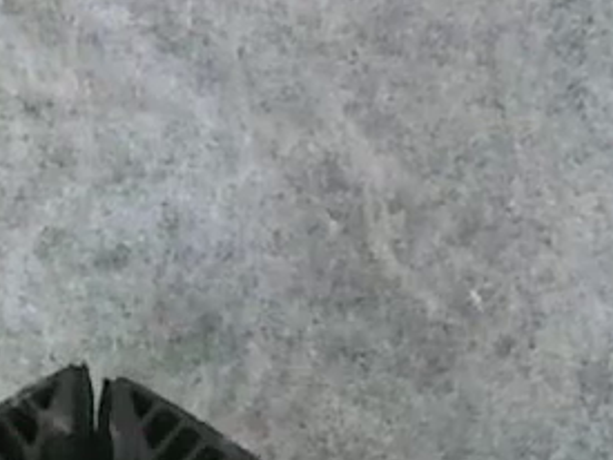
the camera and the surface at 582,447 more than 250 mm apart? (yes/no)
Answer: No.
What's the distance to the surface at 342,262 from the camera position (mm)? Just the number.
Answer: 173
If you stretched a string from the surface at 342,262 straight to the surface at 542,414, how long would it be (mm)? Just the number.
Answer: 43
Looking at this photo, what's the depth of the surface at 50,94 (mm)? Just the number.
Answer: 161
